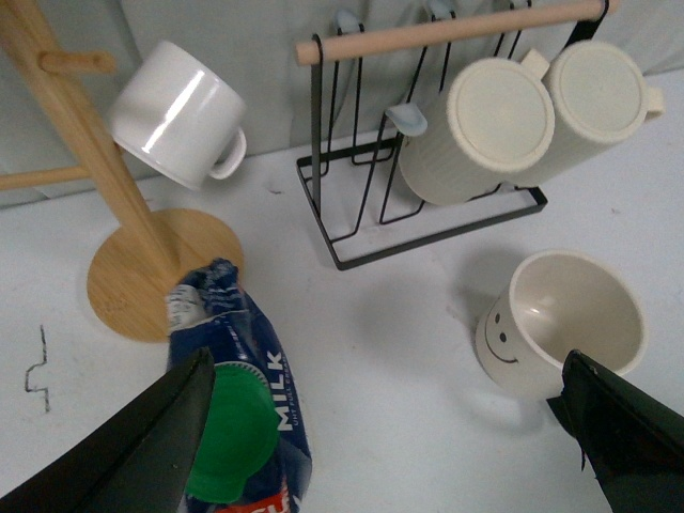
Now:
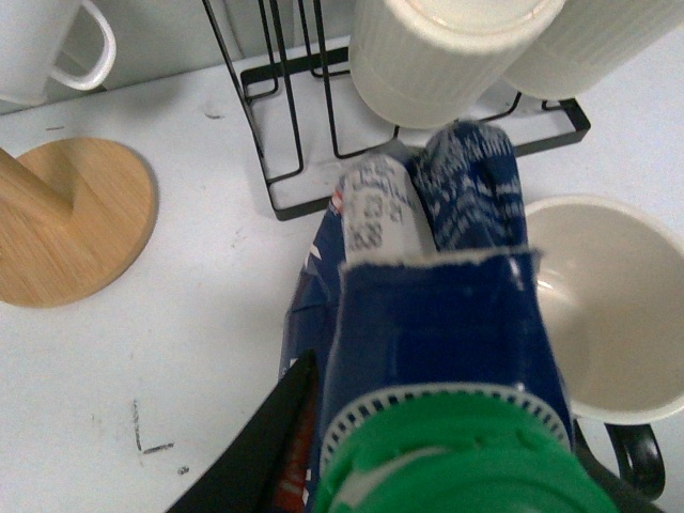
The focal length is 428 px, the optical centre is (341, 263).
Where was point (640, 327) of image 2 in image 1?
[599, 331]
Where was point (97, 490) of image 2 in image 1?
hidden
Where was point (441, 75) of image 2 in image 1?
[480, 180]
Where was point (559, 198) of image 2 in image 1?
[547, 251]
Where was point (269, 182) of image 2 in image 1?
[331, 242]
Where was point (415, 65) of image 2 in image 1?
[465, 175]
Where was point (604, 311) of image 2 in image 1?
[574, 324]
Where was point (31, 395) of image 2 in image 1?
hidden
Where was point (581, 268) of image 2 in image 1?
[558, 297]
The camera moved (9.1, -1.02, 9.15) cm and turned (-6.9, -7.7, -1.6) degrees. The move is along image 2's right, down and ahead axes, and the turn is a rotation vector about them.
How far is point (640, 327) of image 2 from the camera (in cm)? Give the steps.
In image 1: (599, 331)
Lens distortion: small
Corrected for the turn = (599, 331) rotated by (6.9, 7.7, 1.6) degrees = (679, 291)
Shift in x = 679 - 640 = 39 px
Pixels from centre = 679 - 341 = 338 px
Depth = (focal length * move right - pixels from centre * move ahead) / shift = (428 * 9.1 - 338 * 9.15) / 39 = (3894.8 - 3092.7) / 39 = 802.1 / 39 = 20.6 cm
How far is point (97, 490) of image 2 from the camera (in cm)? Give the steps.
In image 1: hidden, so can't triangulate
Estimated depth ≈ 22.5 cm
